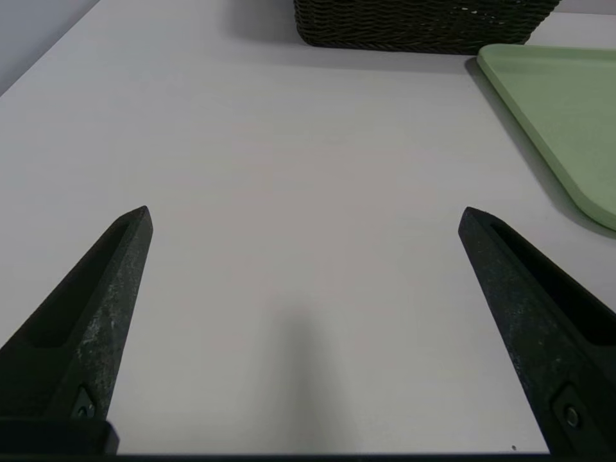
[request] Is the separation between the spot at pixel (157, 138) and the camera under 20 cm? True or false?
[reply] False
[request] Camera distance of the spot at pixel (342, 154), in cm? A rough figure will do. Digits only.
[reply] 29
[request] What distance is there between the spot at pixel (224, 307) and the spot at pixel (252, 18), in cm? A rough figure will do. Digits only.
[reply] 37
